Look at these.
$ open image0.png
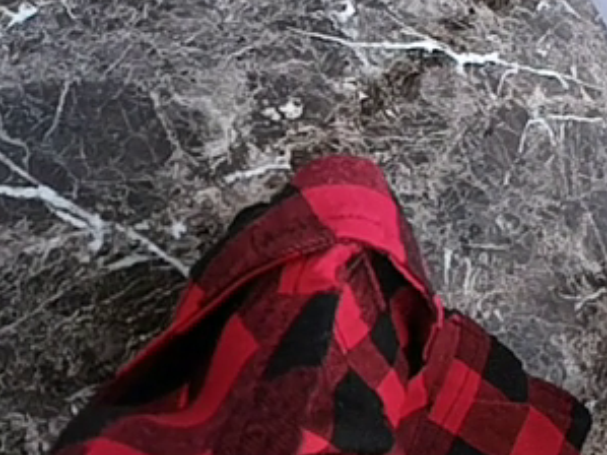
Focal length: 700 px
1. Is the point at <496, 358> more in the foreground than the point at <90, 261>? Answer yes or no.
No
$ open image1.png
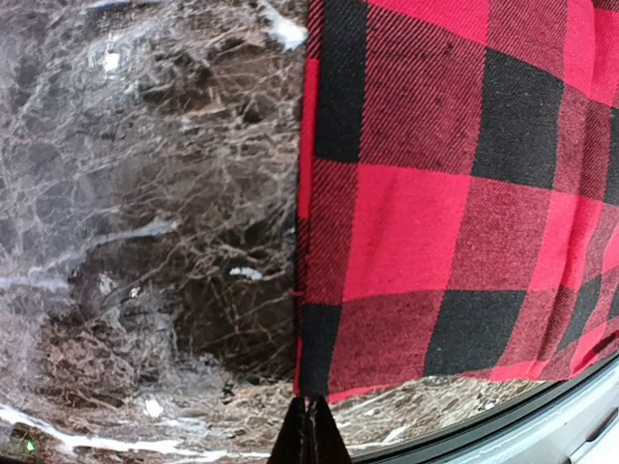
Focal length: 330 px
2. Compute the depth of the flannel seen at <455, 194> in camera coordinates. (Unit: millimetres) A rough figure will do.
Estimated at 88 mm.
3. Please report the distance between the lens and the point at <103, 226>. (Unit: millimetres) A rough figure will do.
Roughly 72 mm.
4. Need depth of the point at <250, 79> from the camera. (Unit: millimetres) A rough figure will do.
The depth is 68 mm.
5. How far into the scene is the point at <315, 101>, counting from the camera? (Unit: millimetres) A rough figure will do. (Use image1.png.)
73 mm from the camera.
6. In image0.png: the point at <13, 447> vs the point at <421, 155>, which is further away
I think the point at <421, 155>.
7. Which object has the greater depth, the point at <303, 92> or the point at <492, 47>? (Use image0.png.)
The point at <492, 47> is the farther one.
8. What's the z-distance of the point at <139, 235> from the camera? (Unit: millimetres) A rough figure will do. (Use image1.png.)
76 mm.
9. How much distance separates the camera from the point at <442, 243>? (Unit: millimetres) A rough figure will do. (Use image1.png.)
93 mm.
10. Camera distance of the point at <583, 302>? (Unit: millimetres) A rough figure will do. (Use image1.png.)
About 119 mm.
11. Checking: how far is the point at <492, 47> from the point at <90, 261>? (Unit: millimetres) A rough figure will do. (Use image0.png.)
That's roughly 372 mm.
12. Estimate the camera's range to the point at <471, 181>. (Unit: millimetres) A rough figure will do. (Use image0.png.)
That's 455 mm.
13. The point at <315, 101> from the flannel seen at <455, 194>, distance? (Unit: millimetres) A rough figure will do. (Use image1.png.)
Best guess: 48 mm.
